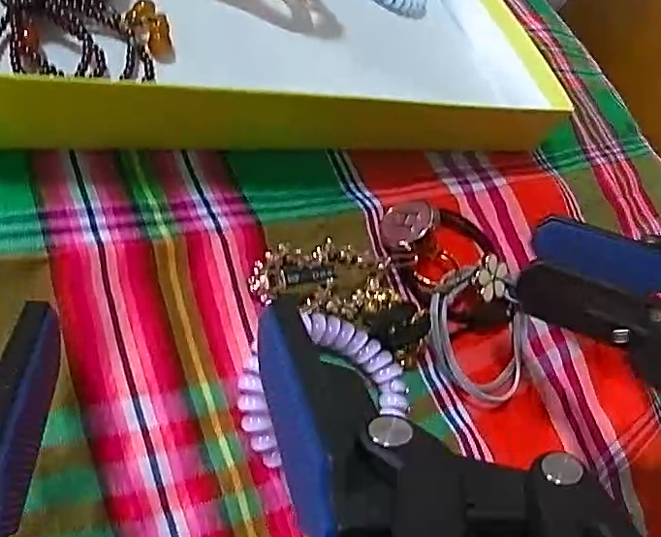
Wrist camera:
How far does the yellow-green tray at (234, 117) lie from the point of view of this shot?
a) 3.0 cm b) 9.7 cm c) 5.4 cm d) 17.6 cm
Answer: d) 17.6 cm
distance camera pixel (428, 235)
a) 21.2 cm b) 10.7 cm c) 5.4 cm
Answer: a) 21.2 cm
Let me know the depth of pixel (51, 39).
a) 8.9 cm b) 33.6 cm c) 17.3 cm
Answer: c) 17.3 cm
How far away from the viewer does pixel (361, 114) sit?
a) 36.4 cm b) 66.4 cm c) 10.9 cm d) 19.9 cm
Answer: d) 19.9 cm
How far are pixel (352, 313) and pixel (141, 194) from each other?
a) 14.2 cm b) 3.9 cm c) 7.5 cm d) 2.1 cm
Answer: c) 7.5 cm
nearer the camera? pixel (141, 194) or pixel (620, 449)
a) pixel (141, 194) b) pixel (620, 449)
Answer: a) pixel (141, 194)
Distance from camera to pixel (352, 313): does it exceed 13 cm?
a) No b) Yes
Answer: b) Yes
Checking: how far is pixel (466, 415) from my camera right now?
a) 8.9 cm b) 19.6 cm c) 4.1 cm d) 42.9 cm
Answer: b) 19.6 cm
